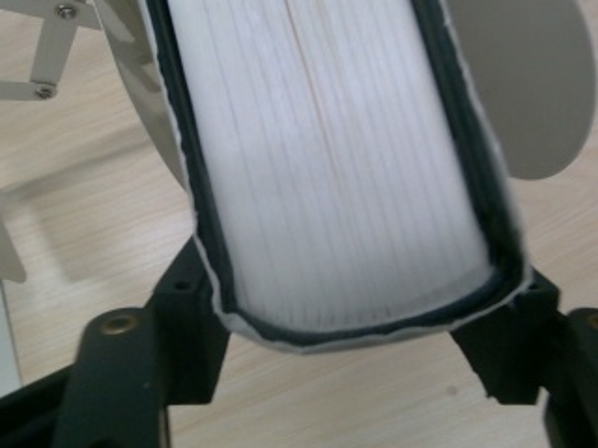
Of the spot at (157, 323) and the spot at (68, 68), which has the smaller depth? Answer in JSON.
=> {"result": "spot at (157, 323)"}
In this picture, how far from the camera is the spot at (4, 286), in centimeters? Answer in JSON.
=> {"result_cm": 26}
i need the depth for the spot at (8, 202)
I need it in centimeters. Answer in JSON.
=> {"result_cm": 27}
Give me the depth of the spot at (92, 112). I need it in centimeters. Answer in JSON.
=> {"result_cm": 28}
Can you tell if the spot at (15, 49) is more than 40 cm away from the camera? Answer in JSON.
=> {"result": false}
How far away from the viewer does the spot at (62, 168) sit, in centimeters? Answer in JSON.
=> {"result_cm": 27}
